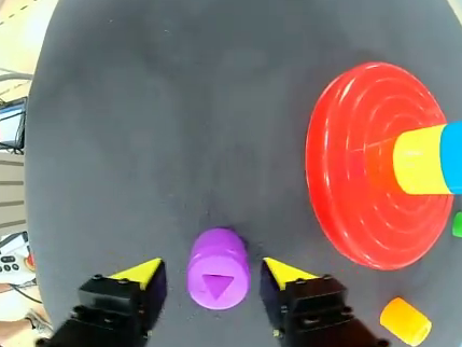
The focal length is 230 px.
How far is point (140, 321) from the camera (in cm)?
7.1
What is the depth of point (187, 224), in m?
0.15
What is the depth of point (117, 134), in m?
0.15
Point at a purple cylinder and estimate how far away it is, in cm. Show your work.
Position in the image: (218, 269)
Opposite edges: (186, 269), (249, 269)
Apparent size = 249 - 186 = 63 px
Real size ≈ 2.8 cm
Depth = focal length * real size / apparent size = 230 * 2.8 / 63 = 10.2 cm
